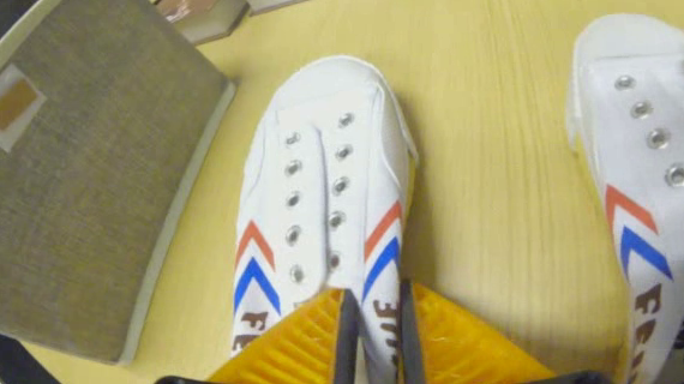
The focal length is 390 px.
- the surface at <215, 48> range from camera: 38.6 centimetres
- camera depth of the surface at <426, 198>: 20.7 centimetres
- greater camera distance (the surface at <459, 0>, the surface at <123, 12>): the surface at <459, 0>
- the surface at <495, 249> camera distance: 17.6 centimetres
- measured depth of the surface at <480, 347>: 10.1 centimetres
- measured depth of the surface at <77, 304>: 20.7 centimetres
